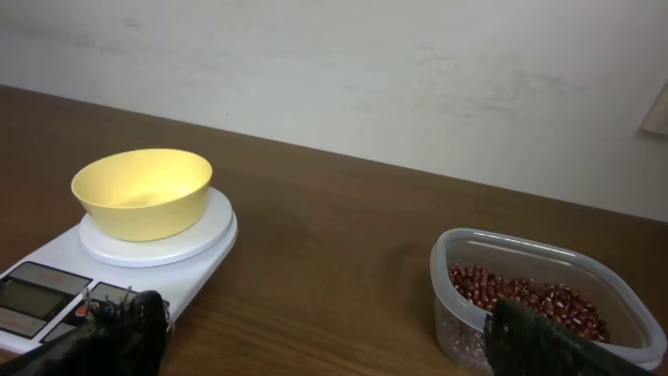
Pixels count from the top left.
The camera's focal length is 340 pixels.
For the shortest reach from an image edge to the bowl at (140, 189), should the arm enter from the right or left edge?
left
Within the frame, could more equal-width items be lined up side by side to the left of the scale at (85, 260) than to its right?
no
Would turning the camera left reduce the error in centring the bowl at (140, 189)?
yes
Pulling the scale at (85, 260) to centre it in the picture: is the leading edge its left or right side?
right
